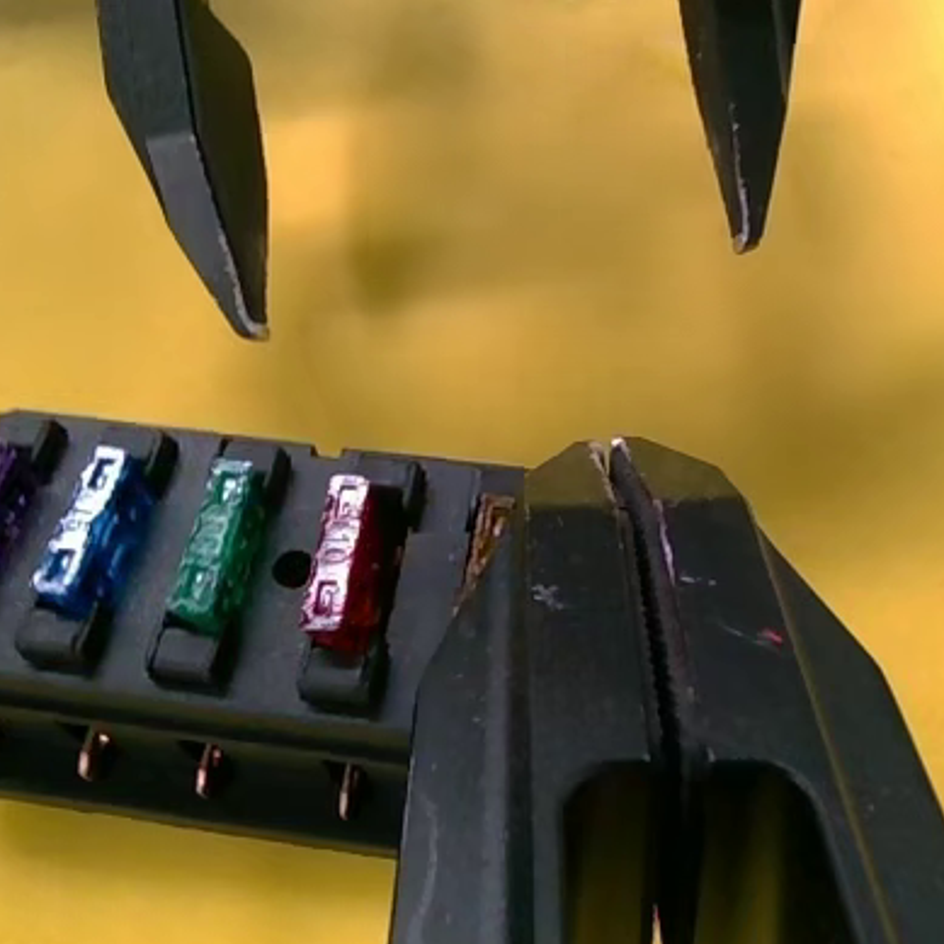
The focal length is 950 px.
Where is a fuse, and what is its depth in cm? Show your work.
Location: (229, 525)
Edges: (196, 629), (250, 465)
Span in pixels = √((250 − 196)² + (629 − 465)²) = 173 px
Physical span ≈ 2.1 cm
Distance from the camera = focal length × physical span ÷ span in pixels = 950 × 2.1 ÷ 173 = 11.5 cm
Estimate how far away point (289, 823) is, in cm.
11.7
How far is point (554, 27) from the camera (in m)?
0.203
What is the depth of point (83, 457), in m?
0.125
